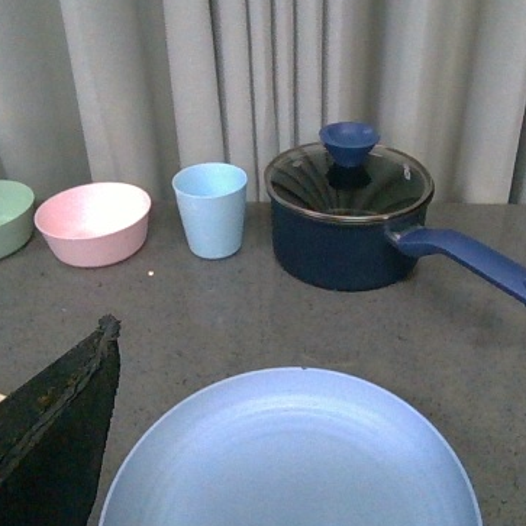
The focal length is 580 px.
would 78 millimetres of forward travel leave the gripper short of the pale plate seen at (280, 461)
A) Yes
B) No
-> A
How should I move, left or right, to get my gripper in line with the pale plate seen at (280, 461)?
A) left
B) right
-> A
